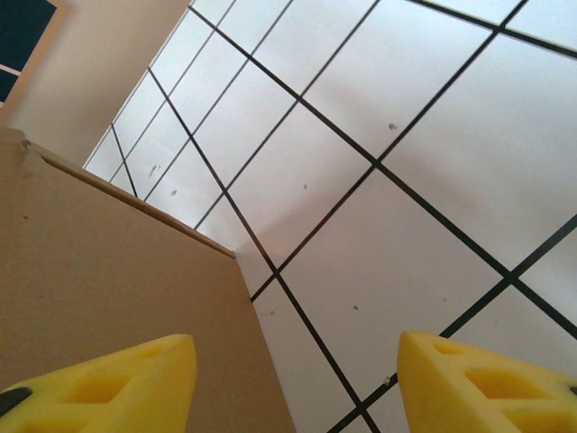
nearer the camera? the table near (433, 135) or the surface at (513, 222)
The surface at (513, 222).
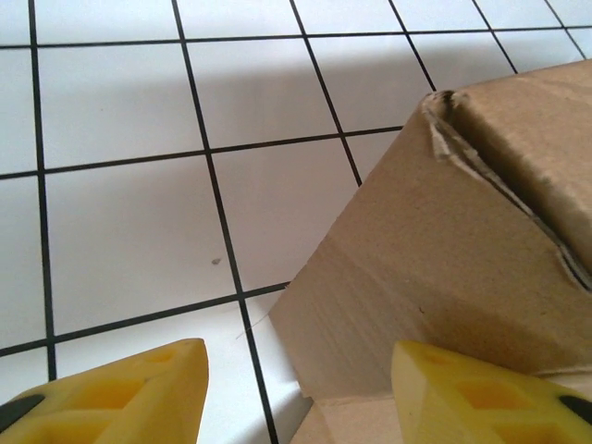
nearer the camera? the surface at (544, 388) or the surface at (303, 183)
The surface at (544, 388).
